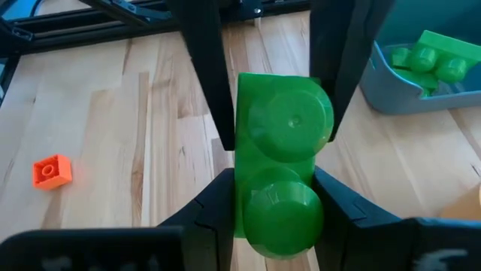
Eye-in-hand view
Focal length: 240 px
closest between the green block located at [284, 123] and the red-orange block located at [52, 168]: the green block
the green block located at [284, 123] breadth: 2.9cm
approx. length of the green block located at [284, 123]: 6.2cm
